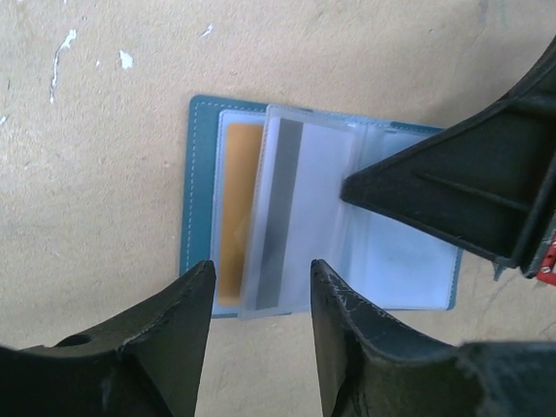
The estimated depth of point (463,218) from the camera is 6.1in.
Comparing point (309,357) and point (59,412), the more distant object is point (309,357).
The estimated distance from point (109,150) to point (59,412) is 5.2in.
The range from the camera to point (145,379) is 2.7in.
The picture puts point (336,176) at a depth of 7.4in.
The z-distance from the camera to point (109,150) is 6.4in.
Measured in 3D, the distance from point (145,379) to point (309,357) is 6.1in.
